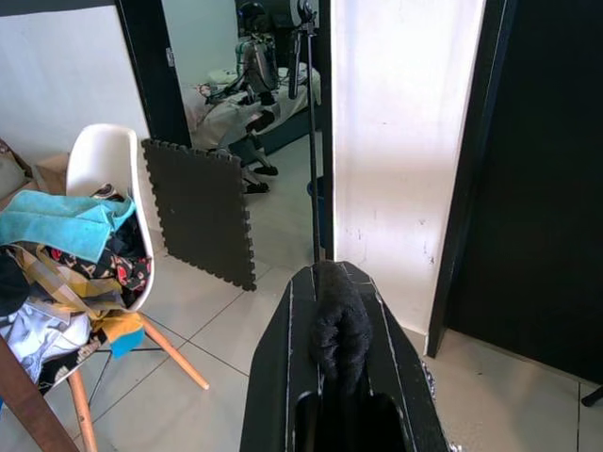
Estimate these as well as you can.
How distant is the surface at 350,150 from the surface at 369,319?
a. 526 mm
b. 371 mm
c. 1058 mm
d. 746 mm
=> c
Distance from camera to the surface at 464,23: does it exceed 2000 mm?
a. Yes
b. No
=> b
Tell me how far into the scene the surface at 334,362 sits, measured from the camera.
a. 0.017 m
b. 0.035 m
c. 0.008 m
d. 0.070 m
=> d
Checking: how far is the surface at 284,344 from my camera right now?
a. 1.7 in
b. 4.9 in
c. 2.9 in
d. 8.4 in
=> c
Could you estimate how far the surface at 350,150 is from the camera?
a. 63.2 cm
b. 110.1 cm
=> b
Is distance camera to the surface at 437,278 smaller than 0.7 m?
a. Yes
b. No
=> b
